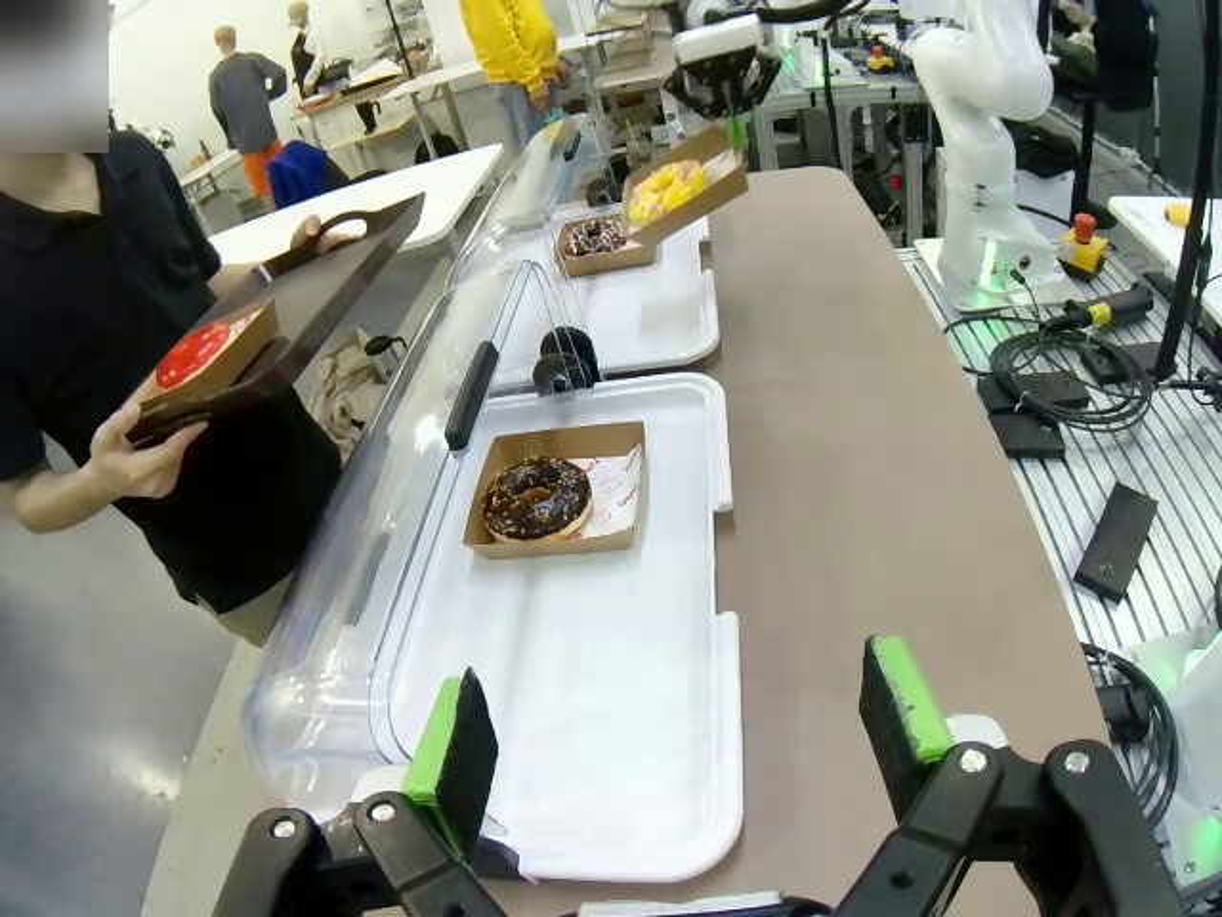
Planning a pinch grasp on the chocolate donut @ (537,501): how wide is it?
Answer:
approximately 9.1 centimetres
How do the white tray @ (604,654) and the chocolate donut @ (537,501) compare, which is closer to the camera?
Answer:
the white tray
